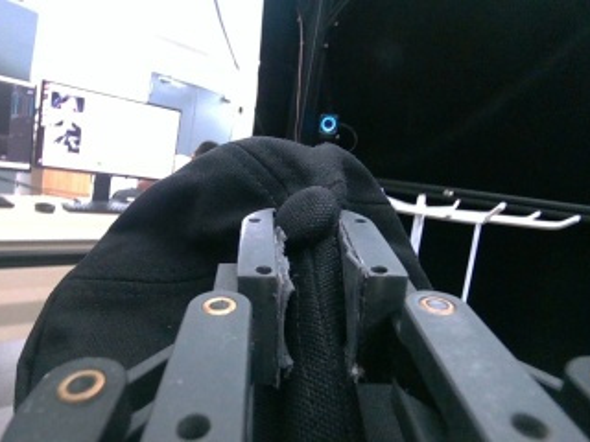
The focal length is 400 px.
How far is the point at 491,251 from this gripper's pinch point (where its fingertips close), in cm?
128.0

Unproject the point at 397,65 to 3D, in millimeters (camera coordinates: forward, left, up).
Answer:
(1496, -371, 571)

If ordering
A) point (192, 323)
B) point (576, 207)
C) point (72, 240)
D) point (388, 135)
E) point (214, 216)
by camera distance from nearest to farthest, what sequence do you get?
point (192, 323) → point (214, 216) → point (576, 207) → point (72, 240) → point (388, 135)

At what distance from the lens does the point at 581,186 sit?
1.094 m

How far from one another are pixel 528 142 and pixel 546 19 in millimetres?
327

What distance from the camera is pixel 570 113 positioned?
3.626 ft

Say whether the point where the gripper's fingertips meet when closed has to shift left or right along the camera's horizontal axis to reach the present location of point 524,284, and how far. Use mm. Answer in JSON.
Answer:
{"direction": "right", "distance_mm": 646}

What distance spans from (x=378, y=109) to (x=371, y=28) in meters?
0.319

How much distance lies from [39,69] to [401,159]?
226.4 cm

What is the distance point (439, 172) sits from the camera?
4.533 feet

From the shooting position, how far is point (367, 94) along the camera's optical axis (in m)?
1.604

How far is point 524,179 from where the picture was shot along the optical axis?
3.906 ft

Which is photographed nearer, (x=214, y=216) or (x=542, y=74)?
(x=214, y=216)

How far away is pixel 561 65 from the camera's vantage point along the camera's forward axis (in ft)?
3.644

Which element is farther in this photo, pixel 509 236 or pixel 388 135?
pixel 388 135

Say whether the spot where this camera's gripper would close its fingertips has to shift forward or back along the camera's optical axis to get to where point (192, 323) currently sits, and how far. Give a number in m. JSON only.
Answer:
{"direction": "back", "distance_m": 0.043}

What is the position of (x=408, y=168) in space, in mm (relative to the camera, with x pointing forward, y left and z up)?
(1469, -402, 188)

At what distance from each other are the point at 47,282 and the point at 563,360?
1619mm

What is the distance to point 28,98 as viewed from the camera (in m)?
1.534

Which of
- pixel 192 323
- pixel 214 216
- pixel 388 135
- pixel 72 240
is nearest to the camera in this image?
pixel 192 323

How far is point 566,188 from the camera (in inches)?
43.92

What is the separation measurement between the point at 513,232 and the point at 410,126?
505 mm

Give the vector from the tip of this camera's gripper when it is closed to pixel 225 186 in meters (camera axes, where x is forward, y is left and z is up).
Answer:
(0.034, 0.026, 0.020)

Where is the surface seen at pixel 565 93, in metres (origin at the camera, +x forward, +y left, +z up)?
(1.111, -0.709, 0.339)

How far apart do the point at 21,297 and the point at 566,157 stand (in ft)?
5.673

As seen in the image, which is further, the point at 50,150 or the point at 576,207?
the point at 50,150

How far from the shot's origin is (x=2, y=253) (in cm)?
99.8
